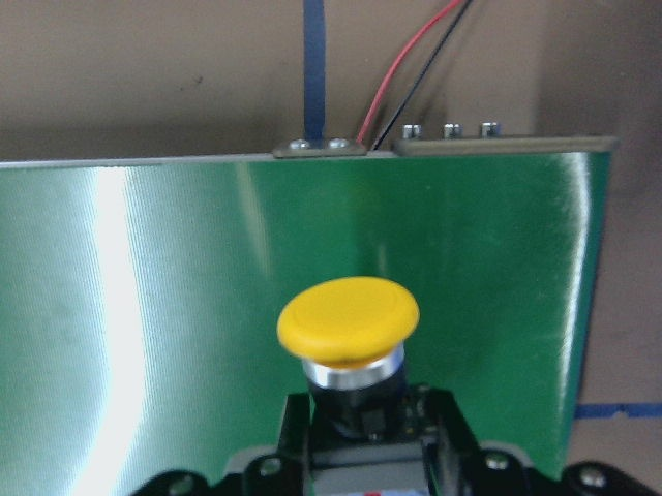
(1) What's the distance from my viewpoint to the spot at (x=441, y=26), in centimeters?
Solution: Estimated at 22.4cm.
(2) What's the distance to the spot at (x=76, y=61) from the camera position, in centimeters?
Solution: The depth is 22.7cm.
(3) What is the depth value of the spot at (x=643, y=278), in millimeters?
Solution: Somewhere near 259mm.
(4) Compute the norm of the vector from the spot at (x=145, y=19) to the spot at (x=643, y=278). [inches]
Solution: 11.2in or so.
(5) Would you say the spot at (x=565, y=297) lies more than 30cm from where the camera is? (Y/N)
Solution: N
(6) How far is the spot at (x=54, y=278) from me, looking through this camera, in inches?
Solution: Its depth is about 7.2in.
